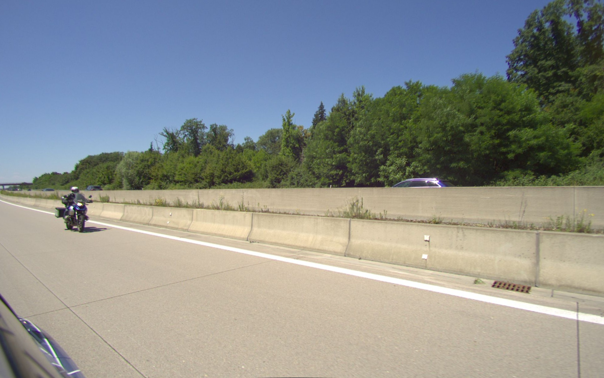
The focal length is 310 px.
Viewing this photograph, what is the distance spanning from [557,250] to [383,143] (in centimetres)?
2718

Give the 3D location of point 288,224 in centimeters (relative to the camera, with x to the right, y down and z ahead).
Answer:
(-24, 97, 857)

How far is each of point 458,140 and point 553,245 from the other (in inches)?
979

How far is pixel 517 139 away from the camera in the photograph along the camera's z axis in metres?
26.3

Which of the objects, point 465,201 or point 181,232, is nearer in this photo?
point 465,201

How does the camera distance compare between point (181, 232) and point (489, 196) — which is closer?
point (489, 196)

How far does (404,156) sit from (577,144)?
14014mm

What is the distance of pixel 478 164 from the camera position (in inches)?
1090

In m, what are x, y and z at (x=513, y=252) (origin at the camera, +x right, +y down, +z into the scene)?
(3.58, 1.04, 5.20)

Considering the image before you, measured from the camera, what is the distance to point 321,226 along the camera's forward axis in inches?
308

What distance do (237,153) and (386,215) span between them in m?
48.5

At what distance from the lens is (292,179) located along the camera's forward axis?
1625 inches

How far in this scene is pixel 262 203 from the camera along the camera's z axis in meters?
12.7

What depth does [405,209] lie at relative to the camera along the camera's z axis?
28.6ft

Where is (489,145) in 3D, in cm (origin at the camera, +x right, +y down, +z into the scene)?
(1611, -343, 2627)

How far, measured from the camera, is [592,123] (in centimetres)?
3062

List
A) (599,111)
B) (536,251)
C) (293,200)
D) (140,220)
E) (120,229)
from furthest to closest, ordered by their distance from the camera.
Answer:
(599,111) → (140,220) → (120,229) → (293,200) → (536,251)

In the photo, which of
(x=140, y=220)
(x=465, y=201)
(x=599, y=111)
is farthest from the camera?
(x=599, y=111)

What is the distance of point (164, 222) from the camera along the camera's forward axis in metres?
13.3

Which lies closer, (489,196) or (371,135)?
(489,196)

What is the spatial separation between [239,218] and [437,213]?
579 centimetres

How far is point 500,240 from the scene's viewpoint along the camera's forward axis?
5.33 metres

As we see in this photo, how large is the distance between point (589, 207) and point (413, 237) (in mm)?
3535
